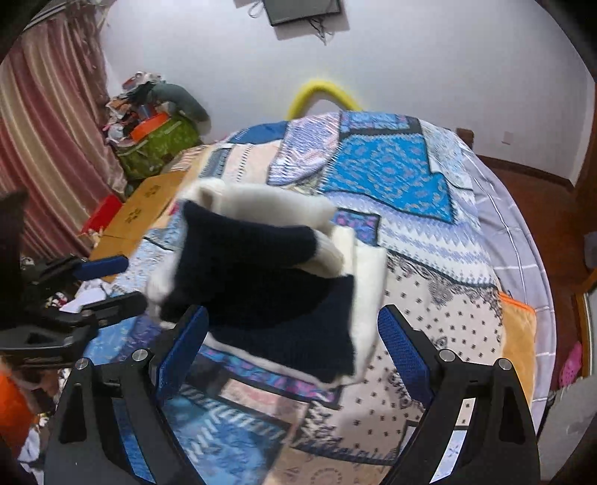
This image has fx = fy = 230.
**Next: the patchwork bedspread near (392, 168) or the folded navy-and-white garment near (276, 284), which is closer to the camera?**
folded navy-and-white garment

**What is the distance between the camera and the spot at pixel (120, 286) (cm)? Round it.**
42

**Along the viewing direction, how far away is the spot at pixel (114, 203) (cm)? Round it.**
95

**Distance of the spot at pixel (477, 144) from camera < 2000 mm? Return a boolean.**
True

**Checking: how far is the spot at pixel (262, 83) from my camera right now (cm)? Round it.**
119

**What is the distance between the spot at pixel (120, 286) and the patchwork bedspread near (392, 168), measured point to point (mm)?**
672

